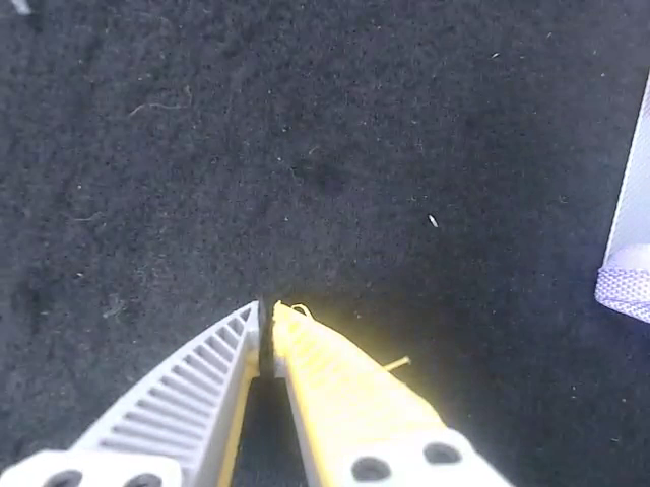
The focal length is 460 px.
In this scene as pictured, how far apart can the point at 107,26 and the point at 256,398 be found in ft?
0.38

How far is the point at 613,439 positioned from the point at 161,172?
0.16 meters

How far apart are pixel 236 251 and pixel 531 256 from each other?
0.09 meters

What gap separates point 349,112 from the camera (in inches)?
5.59

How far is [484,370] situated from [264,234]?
3.09 inches

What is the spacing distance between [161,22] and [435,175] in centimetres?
9.4

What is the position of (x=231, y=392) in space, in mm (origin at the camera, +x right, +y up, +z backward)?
(-17, -32, -95)

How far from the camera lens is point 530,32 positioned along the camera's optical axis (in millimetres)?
150

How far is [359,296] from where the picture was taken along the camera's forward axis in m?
0.14

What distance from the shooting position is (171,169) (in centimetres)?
13.6

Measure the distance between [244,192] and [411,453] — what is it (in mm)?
88

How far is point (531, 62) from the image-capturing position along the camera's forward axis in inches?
5.88

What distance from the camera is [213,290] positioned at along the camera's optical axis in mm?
135

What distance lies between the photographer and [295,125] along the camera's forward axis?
14.0 cm

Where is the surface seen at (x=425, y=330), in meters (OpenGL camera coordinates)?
(0.034, -0.028, -0.140)

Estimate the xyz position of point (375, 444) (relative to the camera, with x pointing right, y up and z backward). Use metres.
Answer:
(0.010, -0.034, -0.076)

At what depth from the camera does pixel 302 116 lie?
141 millimetres

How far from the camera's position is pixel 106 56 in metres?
0.14
